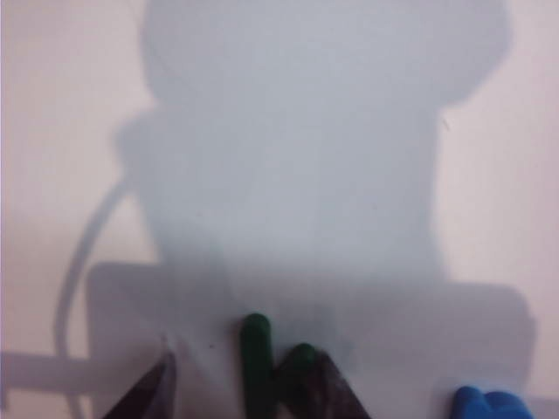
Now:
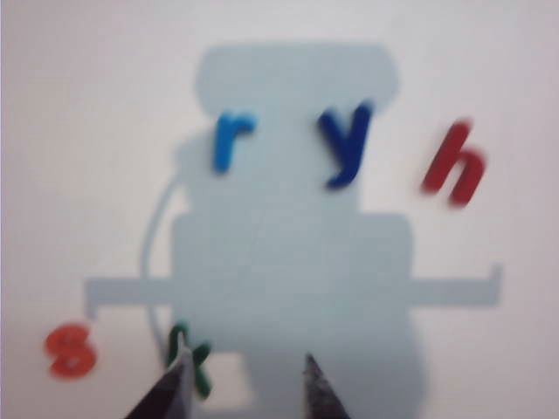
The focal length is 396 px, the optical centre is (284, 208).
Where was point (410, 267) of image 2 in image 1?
out of view
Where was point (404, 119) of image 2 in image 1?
out of view
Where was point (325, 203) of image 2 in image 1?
out of view
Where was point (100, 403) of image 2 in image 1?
out of view
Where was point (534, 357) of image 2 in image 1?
out of view
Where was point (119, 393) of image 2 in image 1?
out of view
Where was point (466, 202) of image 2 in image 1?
out of view
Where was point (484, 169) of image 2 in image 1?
out of view
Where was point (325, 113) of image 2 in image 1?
out of view
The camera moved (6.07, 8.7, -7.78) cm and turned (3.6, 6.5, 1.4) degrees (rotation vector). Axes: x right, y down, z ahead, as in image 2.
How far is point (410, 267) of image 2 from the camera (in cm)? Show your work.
Match in image 1: out of view, so can't triangulate
Depth by eye ≈ 18.1 cm
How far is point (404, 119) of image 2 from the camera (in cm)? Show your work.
Match in image 1: out of view, so can't triangulate
Depth by eye ≈ 17.4 cm
